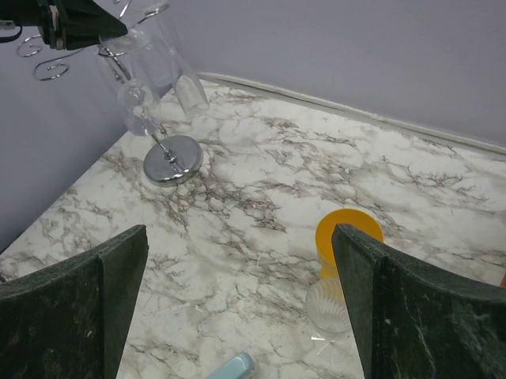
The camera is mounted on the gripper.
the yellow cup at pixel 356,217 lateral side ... Right
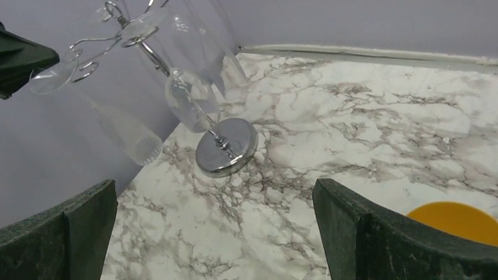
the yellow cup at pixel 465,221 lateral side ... Right
